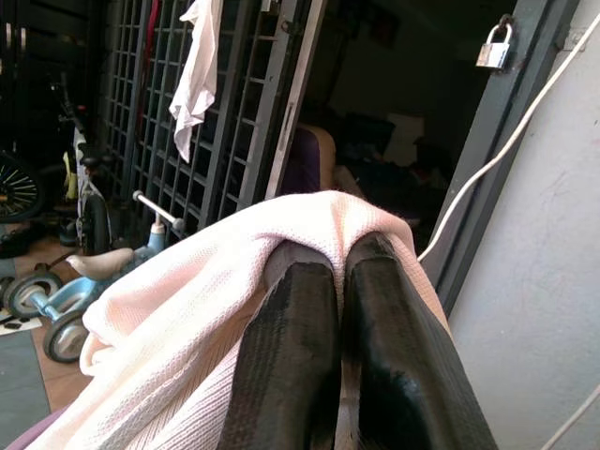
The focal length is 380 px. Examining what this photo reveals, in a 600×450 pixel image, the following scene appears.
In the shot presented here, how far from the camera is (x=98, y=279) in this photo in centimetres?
124.6

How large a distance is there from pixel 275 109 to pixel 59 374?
1024mm

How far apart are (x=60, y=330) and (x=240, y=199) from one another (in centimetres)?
67.7

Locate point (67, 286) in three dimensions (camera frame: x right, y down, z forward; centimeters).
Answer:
(-78.5, 21.8, 126.9)

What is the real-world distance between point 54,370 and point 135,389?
1306 mm

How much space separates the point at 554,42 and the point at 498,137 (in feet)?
0.553

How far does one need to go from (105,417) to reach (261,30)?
1286mm

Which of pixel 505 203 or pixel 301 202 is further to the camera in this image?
pixel 505 203

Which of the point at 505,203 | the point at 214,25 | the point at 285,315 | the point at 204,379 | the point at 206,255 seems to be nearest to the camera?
the point at 285,315

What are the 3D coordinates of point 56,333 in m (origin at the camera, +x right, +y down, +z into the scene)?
(-0.714, 0.326, 1.100)

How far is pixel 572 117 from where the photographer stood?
0.655 meters

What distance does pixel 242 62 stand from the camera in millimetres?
1233

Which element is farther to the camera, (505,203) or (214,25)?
(214,25)

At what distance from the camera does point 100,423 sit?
8.9 cm

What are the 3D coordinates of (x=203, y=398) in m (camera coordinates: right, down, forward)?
(-0.021, 0.038, 0.081)

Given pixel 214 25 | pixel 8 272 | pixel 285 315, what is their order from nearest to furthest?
pixel 285 315, pixel 214 25, pixel 8 272

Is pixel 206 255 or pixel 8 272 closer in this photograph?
pixel 206 255

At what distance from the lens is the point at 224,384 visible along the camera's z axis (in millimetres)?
82

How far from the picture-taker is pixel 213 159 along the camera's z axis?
134.0 cm

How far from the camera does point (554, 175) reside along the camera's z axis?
690 mm

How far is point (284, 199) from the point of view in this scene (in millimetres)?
97

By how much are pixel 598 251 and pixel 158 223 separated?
1.294m

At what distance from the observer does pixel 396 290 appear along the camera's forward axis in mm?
67
